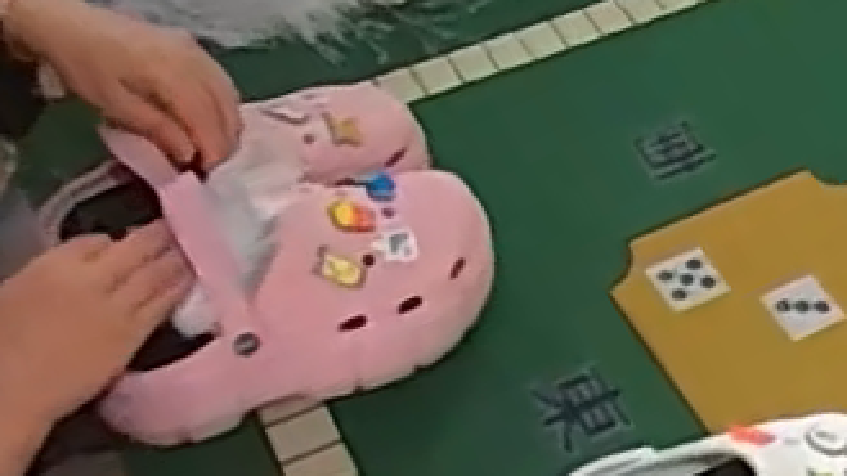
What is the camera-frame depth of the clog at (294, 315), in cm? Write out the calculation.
Opposite edges: (101, 400), (492, 282)
True size parallel to the image plane ≈ 25.7 cm
Size in the image = √((492 − 101)² + (400 − 282)²) = 408 px
Focal length ≈ 1470 px
Distance = focal length × true size / size in the image = 1470 × 25.7 / 408 = 92.6 cm
